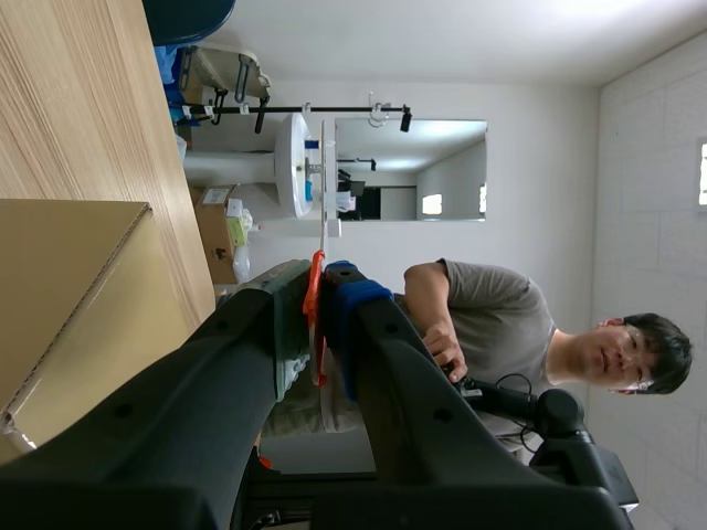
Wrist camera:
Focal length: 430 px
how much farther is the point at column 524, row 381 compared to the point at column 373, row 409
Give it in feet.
Roughly 2.8 feet
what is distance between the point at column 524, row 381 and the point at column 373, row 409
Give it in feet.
Roughly 3.1 feet
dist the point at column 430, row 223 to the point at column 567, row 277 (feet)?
Roughly 2.8 feet
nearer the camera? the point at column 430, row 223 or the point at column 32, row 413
The point at column 32, row 413
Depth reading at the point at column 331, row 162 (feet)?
Roughly 7.9 feet
